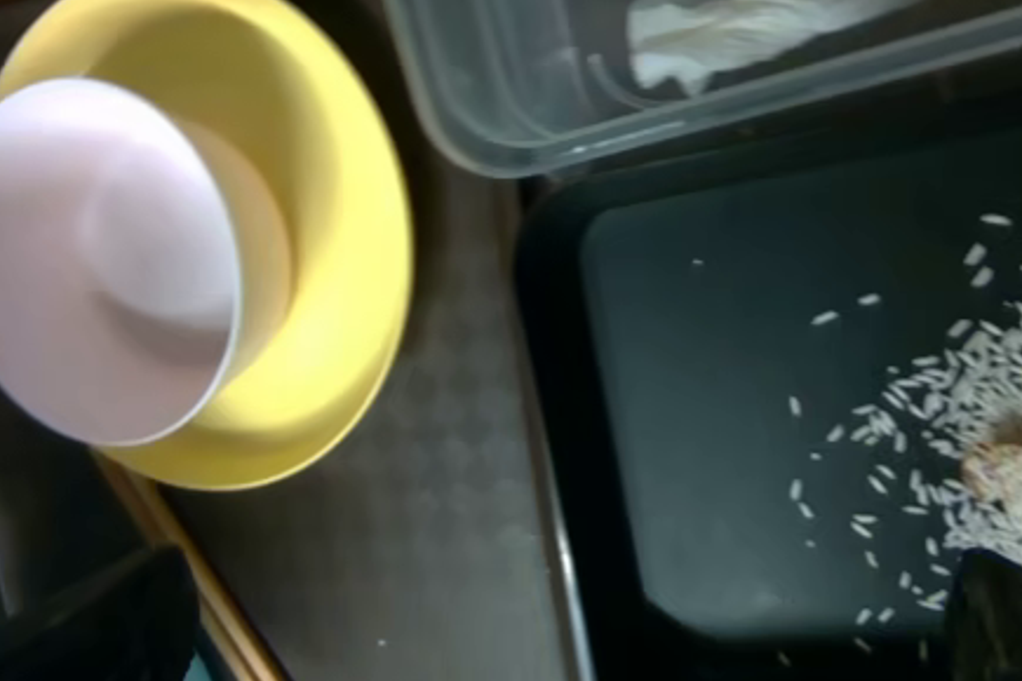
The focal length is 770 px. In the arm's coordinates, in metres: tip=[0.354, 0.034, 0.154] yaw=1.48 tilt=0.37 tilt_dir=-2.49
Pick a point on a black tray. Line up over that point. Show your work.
Black tray: at (710, 386)
Going straight down, the gripper lands at: (690, 366)
Gap right in the picture ≈ 0.007 m
Gap up in the picture ≈ -0.006 m
Picture right, in the arm's axes = (cos(yaw), sin(yaw)) = (cos(1.48), sin(1.48)) = (0.091, 0.996)
Picture up, in the arm's axes = (-sin(yaw), cos(yaw)) = (-0.996, 0.091)
Move = gap right × picture right + gap up × picture up = 0.007 × (0.091, 0.996) + (-0.006) × (-0.996, 0.091) = (0.007, 0.006) m
Target = tip + move = (0.354, 0.034) + (0.007, 0.006) = (0.361, 0.040) m
Distance to move = √(0.007² + 0.006²) = 0.009 m
Lined up already (within 0.02 m)? 0.009 < 0.02, so yes
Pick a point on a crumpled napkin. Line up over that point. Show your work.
Crumpled napkin: at (760, 1)
Going straight down, the gripper lands at: (690, 366)
Gap right in the picture ≈ 0.017 m
Gap up in the picture ≈ 0.107 m
Picture right, in the arm's axes = (cos(yaw), sin(yaw)) = (cos(1.48), sin(1.48)) = (0.091, 0.996)
Picture up, in the arm's axes = (-sin(yaw), cos(yaw)) = (-0.996, 0.091)
Move = gap right × picture right + gap up × picture up = 0.017 × (0.091, 0.996) + 0.107 × (-0.996, 0.091) = (-0.105, 0.027) m
Target = tip + move = (0.354, 0.034) + (-0.105, 0.027) = (0.249, 0.061) m
Distance to move = √((-0.105)² + 0.027²) = 0.108 m
Lined up already (within 0.02 m)? 0.108 ≥ 0.02, so no
